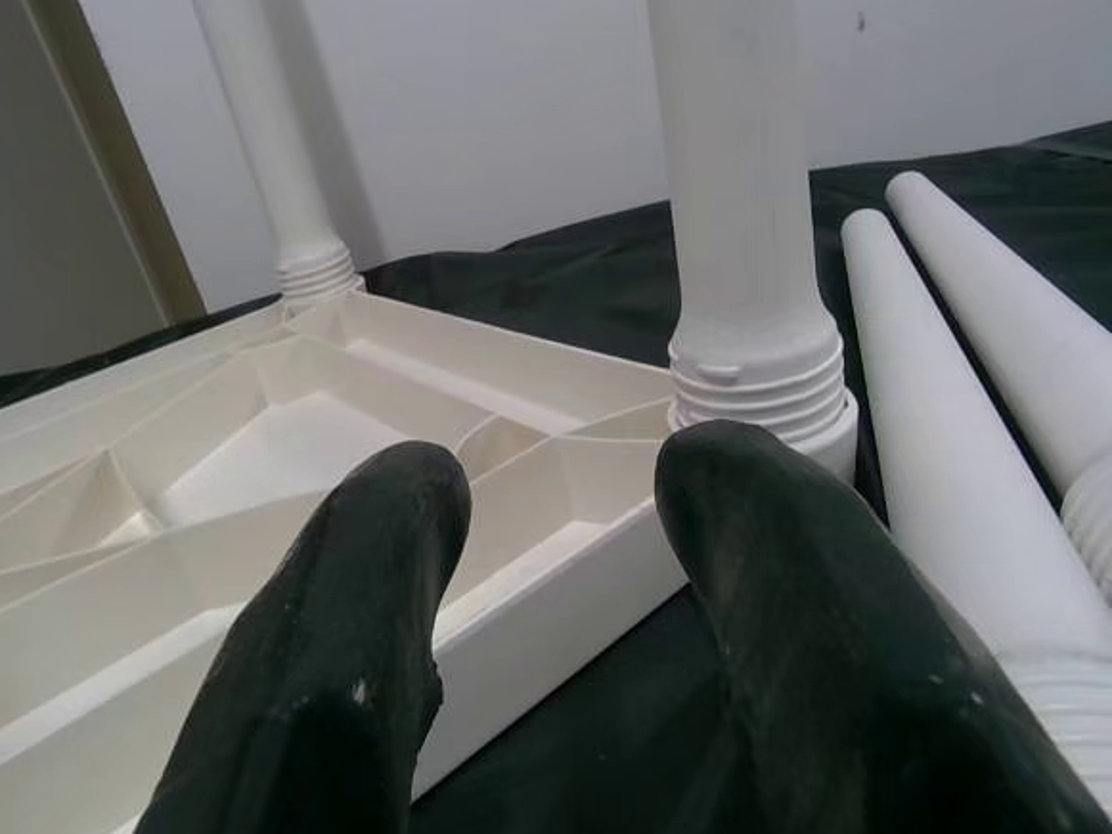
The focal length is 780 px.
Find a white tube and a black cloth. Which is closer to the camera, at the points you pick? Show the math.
White tube: pixel (314, 259), depth ≈ 48.4 cm
Black cloth: pixel (624, 766), depth ≈ 15.4 cm
Compare the depths: 15.4 < 48.4
Closer: black cloth
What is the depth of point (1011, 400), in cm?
22.1
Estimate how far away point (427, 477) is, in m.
0.088
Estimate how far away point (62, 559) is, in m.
0.230
